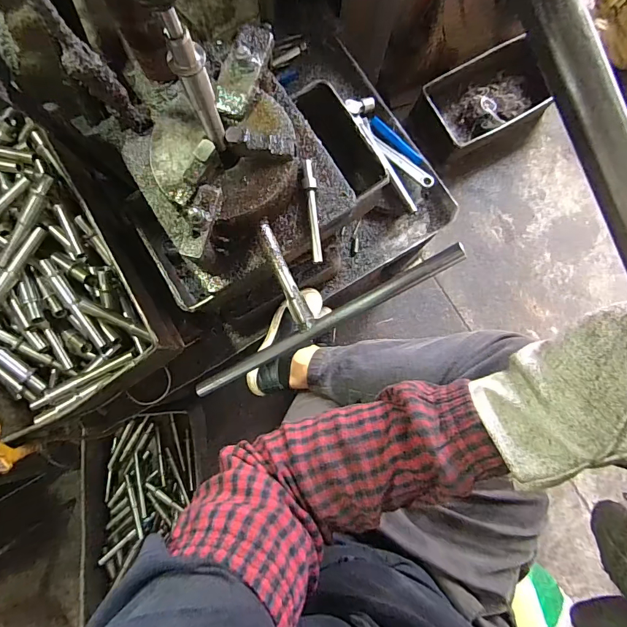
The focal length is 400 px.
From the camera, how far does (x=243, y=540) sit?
254 mm

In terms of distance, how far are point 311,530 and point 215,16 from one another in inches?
67.90

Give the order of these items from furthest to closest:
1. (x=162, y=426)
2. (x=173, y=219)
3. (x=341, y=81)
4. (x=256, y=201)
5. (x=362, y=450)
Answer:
(x=162, y=426)
(x=341, y=81)
(x=173, y=219)
(x=256, y=201)
(x=362, y=450)

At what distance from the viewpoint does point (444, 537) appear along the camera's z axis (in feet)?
1.650

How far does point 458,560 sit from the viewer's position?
0.486 m

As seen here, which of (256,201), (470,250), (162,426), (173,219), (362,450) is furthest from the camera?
(470,250)

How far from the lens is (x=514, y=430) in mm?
258

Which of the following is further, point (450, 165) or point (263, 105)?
point (450, 165)

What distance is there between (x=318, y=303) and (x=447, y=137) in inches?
36.56

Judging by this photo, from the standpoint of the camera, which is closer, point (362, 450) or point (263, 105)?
point (362, 450)

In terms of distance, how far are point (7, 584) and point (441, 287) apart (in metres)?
1.850

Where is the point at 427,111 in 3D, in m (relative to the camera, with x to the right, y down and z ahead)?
(0.416, -0.735, 1.421)

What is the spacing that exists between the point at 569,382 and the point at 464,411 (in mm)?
68

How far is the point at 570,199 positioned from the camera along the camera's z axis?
1545mm

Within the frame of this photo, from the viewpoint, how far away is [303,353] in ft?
2.507

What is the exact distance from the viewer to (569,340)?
9.71 inches

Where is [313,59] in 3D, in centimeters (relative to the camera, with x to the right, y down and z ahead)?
(-0.1, -68.0, 103.2)

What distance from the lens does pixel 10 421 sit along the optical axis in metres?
0.666

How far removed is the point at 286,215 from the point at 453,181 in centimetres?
110.0

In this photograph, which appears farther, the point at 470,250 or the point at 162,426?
the point at 470,250

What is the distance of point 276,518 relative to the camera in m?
0.272

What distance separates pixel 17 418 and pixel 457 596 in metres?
0.730

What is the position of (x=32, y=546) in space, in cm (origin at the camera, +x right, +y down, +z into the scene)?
(-97.7, 80.7, 137.5)
